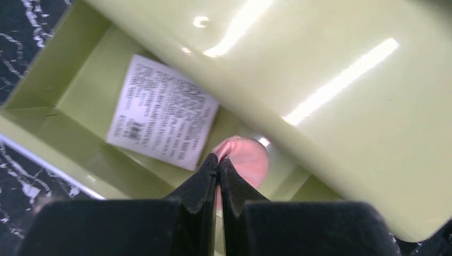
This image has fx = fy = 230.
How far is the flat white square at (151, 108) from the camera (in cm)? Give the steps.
True span: about 7.8 cm
Edge pixels: (119, 97), (209, 128)
Span in pixels = sqrt((209 - 119)^2 + (128 - 97)^2) = 95 px
Depth = focal length * true span / span in pixels = 230 * 7.8 / 95 = 18.9 cm
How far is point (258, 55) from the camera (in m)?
0.108
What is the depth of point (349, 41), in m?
0.108
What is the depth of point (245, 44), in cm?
10.7
